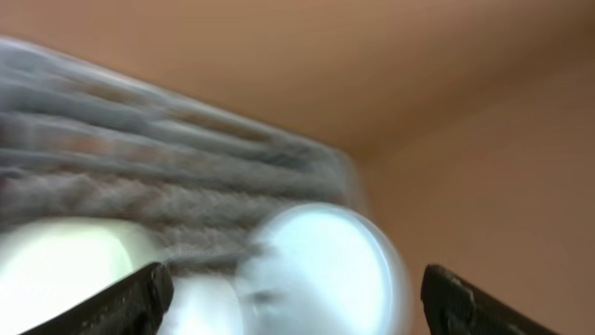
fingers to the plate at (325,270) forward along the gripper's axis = 203 mm.
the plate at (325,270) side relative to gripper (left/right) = Right.
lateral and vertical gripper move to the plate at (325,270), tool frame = Right by 36 mm, down by 189 mm.
